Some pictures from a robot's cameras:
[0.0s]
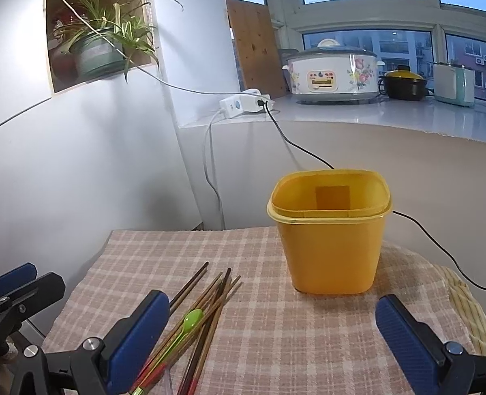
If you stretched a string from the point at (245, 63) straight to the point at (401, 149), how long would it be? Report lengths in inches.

Roughly 26.3 inches

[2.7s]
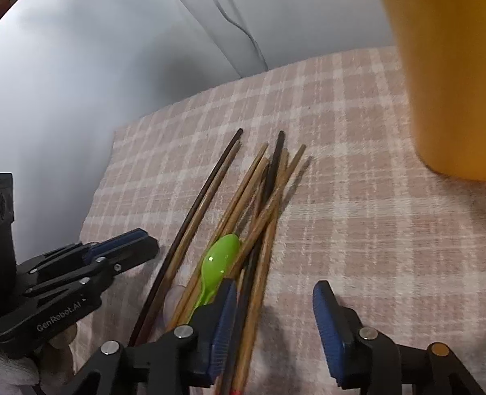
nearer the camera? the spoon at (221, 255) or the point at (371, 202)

The point at (371, 202)

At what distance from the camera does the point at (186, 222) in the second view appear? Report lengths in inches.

Roughly 8.4 inches

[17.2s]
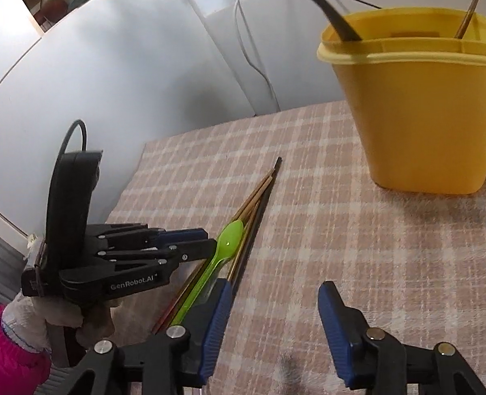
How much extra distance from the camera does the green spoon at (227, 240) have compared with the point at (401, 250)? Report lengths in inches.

Roughly 2.5 inches

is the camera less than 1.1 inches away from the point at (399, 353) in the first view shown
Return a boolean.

False

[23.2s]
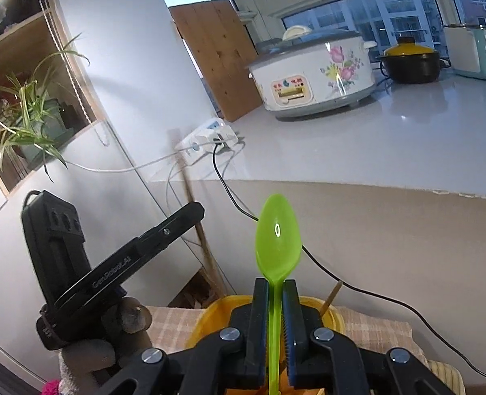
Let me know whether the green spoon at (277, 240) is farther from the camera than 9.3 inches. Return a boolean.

False

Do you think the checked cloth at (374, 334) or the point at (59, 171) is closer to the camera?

The checked cloth at (374, 334)

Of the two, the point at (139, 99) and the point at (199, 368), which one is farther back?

The point at (139, 99)

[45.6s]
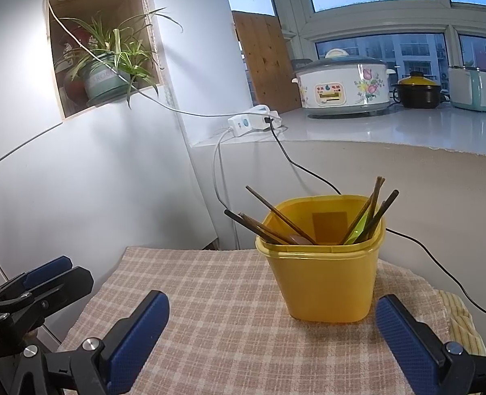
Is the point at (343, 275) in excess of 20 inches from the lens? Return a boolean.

False

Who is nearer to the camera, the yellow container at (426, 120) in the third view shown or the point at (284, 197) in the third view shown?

The yellow container at (426, 120) in the third view shown

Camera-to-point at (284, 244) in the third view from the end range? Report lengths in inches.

Roughly 8.7 inches

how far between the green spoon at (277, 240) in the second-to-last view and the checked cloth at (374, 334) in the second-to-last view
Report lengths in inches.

Roughly 10.2 inches

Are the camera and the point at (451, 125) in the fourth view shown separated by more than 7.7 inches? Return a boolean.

True

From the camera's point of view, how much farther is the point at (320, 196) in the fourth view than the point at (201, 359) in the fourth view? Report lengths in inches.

Roughly 8.2 inches

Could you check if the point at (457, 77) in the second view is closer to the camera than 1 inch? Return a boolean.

False

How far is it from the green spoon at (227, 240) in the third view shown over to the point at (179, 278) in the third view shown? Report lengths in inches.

Roughly 3.0 inches

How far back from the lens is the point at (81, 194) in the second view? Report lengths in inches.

Roughly 16.0 inches

